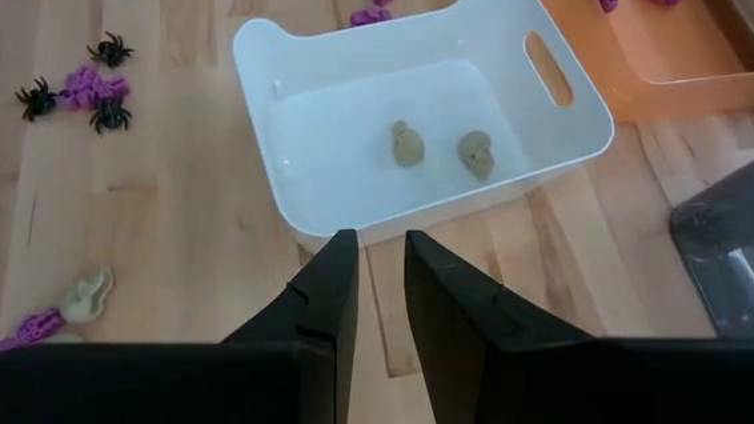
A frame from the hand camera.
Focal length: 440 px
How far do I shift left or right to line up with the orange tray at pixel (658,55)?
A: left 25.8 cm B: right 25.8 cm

B

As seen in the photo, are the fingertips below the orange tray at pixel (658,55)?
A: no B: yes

B

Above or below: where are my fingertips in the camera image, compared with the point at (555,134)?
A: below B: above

A

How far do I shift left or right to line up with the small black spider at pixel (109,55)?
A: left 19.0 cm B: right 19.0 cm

A

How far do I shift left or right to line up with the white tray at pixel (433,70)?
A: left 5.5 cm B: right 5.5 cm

B

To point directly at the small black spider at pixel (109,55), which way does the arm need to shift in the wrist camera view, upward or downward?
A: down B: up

B

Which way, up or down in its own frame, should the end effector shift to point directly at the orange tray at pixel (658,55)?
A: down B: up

B

